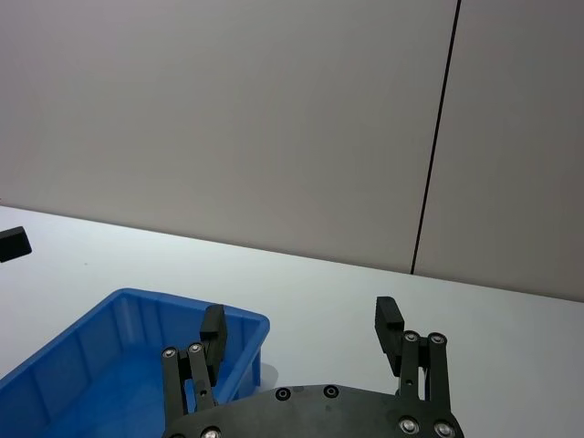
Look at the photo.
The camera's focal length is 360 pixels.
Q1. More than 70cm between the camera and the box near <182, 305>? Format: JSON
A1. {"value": false}

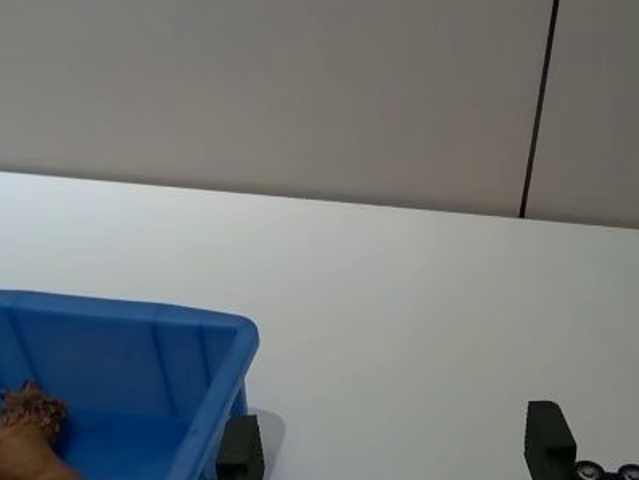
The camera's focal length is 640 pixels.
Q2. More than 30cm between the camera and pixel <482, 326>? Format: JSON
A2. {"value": true}

